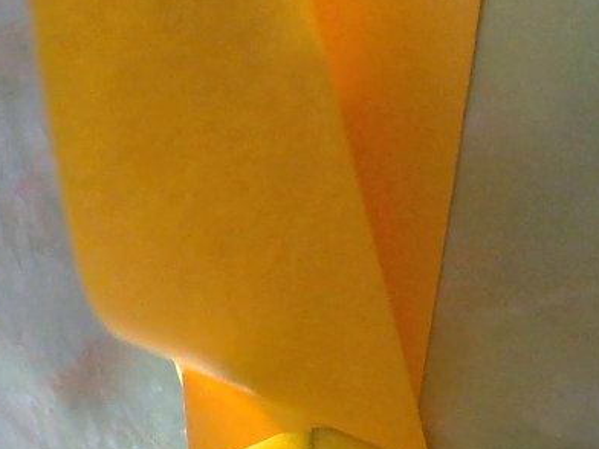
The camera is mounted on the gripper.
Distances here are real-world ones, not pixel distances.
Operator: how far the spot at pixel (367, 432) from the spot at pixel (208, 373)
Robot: 1.3 in
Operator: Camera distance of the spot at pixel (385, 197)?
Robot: 2.8 in
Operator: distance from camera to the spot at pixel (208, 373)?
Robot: 4.0 in
